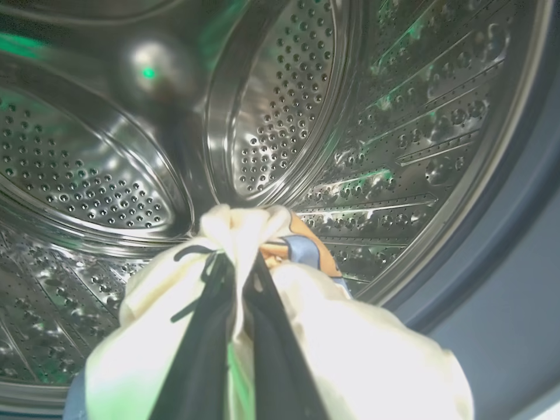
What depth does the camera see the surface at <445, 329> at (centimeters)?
approximately 16 centimeters
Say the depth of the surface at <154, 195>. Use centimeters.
approximately 41 centimeters
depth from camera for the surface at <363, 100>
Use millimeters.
approximately 389 millimeters
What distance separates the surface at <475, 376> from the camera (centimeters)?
approximately 14 centimeters
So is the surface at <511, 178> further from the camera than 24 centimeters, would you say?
no
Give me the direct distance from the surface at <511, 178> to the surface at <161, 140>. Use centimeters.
approximately 34 centimeters
